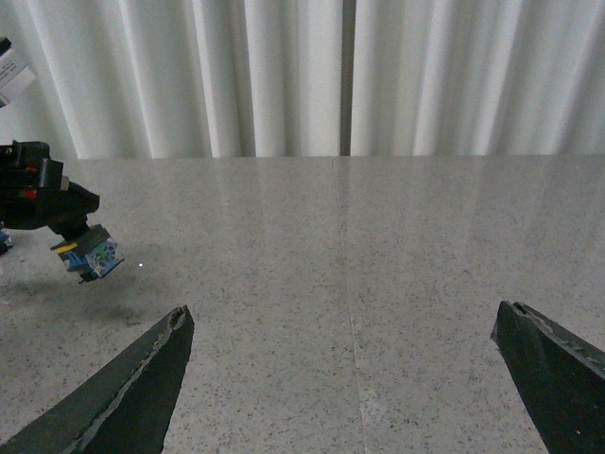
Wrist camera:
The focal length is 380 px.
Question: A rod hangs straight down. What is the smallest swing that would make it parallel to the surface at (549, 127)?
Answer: 1°

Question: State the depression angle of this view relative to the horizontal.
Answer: 30°

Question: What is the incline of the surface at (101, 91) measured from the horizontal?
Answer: 89°

